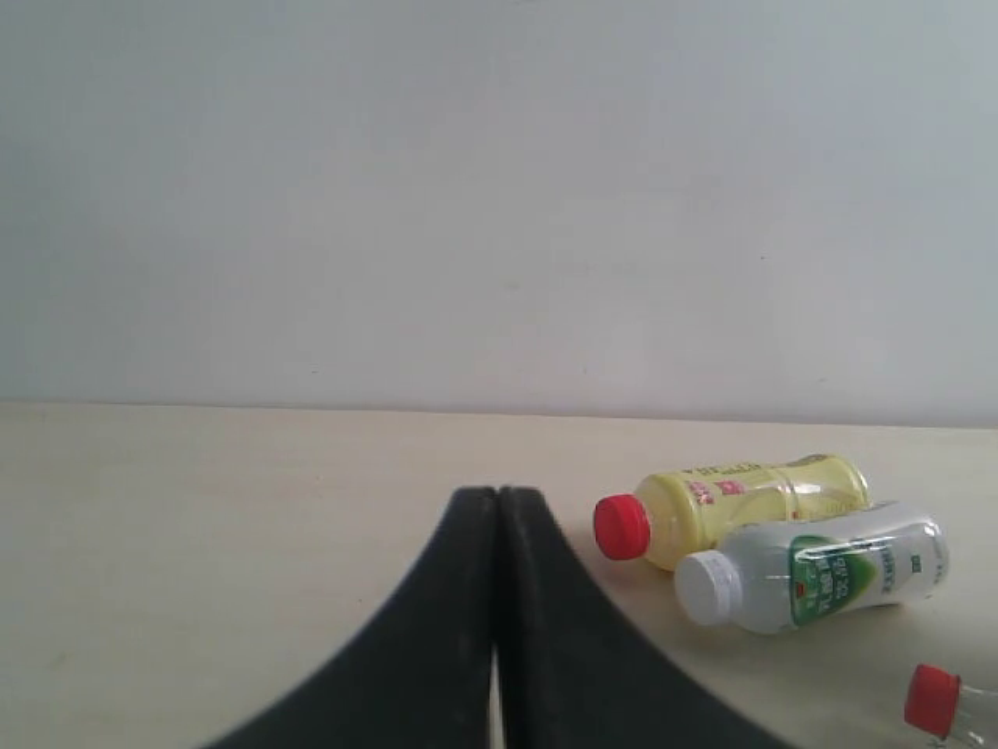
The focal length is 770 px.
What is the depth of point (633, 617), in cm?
46.9
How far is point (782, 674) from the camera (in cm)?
43.5
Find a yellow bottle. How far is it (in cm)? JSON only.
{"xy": [677, 514], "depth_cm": 48.9}
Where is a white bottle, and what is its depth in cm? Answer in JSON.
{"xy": [774, 576], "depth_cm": 43.6}
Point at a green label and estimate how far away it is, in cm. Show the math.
Position in the image: (833, 570)
Opposite edges: (836, 540), (836, 610)
Size in the image = 610 − 540 = 70 px
Physical size ≈ 4.0 cm
Distance from the camera = focal length × physical size ÷ size in the image = 770 × 4.0 ÷ 70 = 44.0 cm
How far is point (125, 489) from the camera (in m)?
0.55
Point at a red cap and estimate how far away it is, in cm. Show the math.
Position in the image: (621, 529)
Opposite edges: (622, 495), (622, 559)
Size in the image = 559 − 495 = 64 px
Physical size ≈ 4.0 cm
Distance from the camera = focal length × physical size ÷ size in the image = 770 × 4.0 ÷ 64 = 48.1 cm
